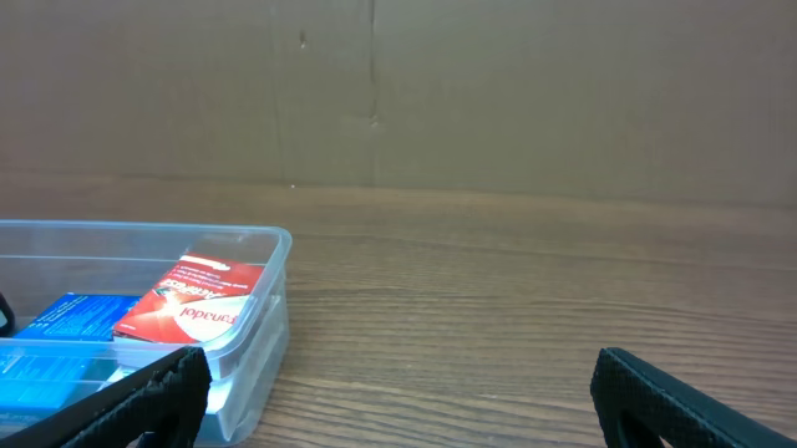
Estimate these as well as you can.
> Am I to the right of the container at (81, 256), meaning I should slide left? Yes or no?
yes
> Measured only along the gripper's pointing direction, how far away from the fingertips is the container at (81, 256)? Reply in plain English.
That'd be 9.0 inches.
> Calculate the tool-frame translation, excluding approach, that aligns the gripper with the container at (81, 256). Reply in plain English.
Shift 10.7 inches left and 3.9 inches down.
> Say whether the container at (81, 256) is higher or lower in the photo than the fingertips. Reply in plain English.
In the photo, the container at (81, 256) appears higher than the fingertips.
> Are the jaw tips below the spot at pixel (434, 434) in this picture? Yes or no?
No.
